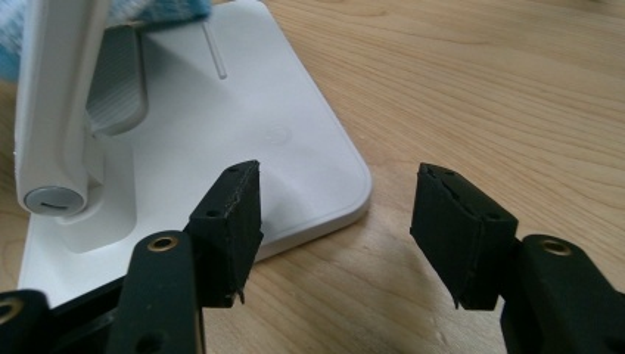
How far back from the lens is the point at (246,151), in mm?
121 millimetres
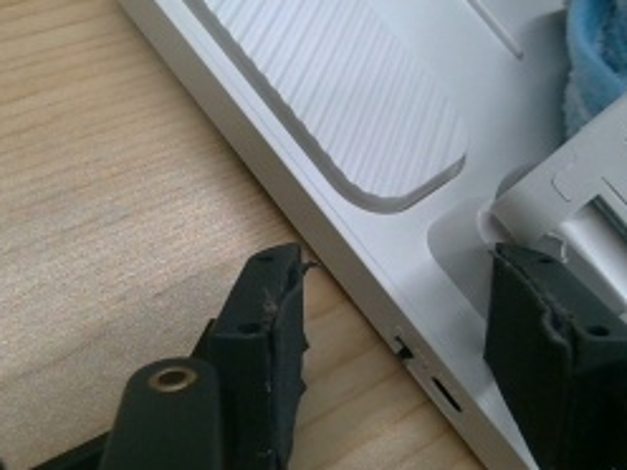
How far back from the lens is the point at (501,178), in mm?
129 millimetres
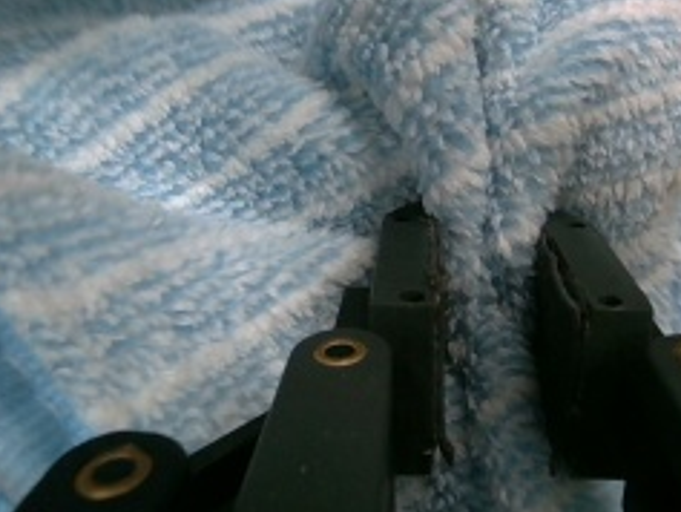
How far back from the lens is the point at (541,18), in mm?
114 millimetres
